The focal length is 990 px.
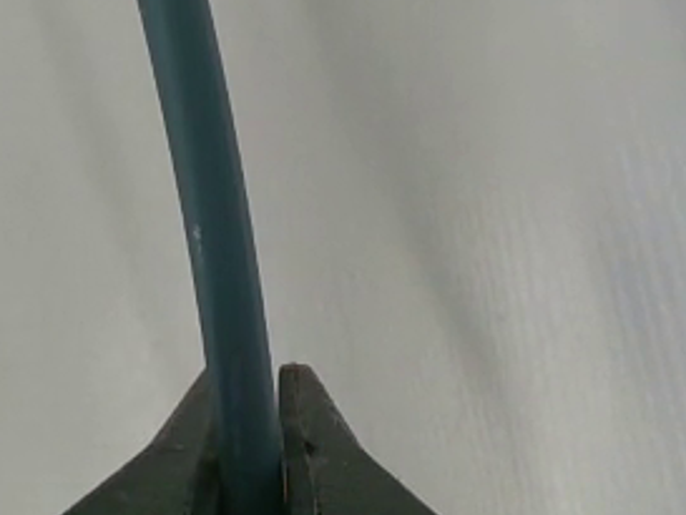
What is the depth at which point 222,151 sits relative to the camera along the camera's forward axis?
0.104 m

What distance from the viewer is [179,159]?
0.104m

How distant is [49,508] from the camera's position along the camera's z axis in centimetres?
36.7

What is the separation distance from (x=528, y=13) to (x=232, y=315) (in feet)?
0.720

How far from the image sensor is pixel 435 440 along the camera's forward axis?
316mm

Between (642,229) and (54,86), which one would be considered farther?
(54,86)

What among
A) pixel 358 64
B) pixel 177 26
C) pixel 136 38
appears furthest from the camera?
pixel 136 38

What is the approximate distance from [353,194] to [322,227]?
1.5cm

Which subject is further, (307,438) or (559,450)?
(559,450)

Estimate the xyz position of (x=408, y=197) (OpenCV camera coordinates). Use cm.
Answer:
(2.0, -1.9, 31.3)

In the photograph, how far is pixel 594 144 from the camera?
29.4 cm

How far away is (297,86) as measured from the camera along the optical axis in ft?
1.059

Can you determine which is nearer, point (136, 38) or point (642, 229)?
point (642, 229)

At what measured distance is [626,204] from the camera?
0.958 ft

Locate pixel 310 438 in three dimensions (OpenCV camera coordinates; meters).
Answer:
(-0.004, 0.020, 0.110)

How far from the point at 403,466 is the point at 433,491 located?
12mm

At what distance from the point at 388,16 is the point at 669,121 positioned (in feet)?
0.298

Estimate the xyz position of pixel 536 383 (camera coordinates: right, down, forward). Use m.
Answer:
(0.059, 0.038, 0.305)

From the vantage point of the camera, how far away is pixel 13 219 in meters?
0.363

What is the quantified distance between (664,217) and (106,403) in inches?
7.93

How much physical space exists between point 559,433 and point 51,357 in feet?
0.605

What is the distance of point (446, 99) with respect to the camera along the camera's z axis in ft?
1.008

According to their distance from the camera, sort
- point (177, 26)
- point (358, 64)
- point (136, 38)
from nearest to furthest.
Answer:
1. point (177, 26)
2. point (358, 64)
3. point (136, 38)
